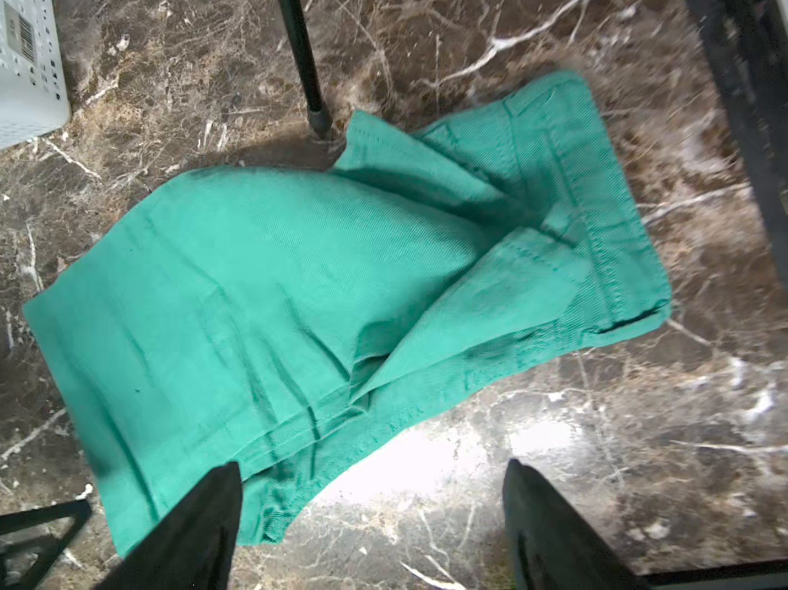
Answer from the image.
Prompt: fingertips to the cloth seen at (286, 311), forward component along the gripper's axis only, in centimeters? Reply in plain English.
Response: 19.1 cm forward.

Prompt: In this picture, the cloth seen at (286, 311) is left of the gripper or right? Reply in plain English.
Response: I'd say left.

